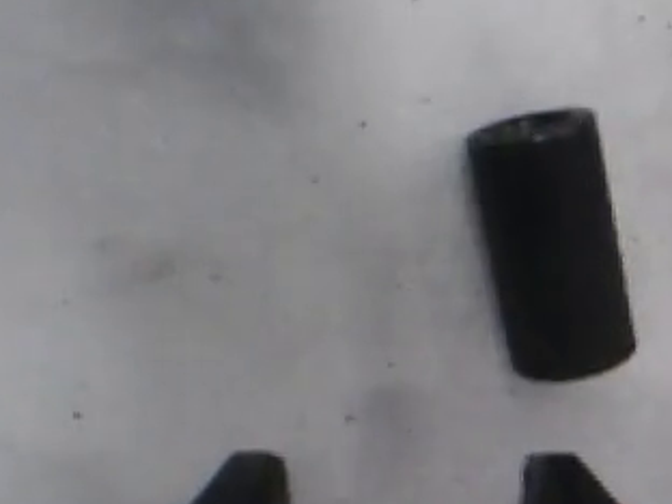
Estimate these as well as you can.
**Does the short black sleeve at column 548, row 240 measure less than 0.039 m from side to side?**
yes

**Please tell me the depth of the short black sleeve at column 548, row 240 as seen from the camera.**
Looks like 13.9 cm.

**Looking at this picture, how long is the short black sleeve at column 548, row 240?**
3.7 cm or so.

